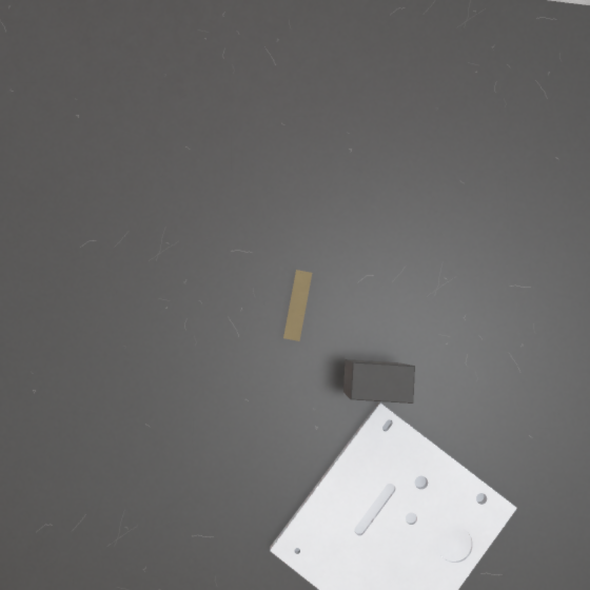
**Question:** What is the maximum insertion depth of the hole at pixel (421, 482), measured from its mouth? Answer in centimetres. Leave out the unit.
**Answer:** 0.8

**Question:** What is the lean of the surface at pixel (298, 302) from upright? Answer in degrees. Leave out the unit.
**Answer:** 90

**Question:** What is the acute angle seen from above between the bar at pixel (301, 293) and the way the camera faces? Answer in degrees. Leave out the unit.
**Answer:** 11

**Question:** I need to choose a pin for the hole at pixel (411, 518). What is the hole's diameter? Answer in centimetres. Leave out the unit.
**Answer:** 1.0

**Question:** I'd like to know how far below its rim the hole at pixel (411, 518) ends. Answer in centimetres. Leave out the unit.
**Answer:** 0.5

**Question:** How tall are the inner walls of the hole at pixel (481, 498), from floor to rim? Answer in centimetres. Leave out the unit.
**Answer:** 0.8

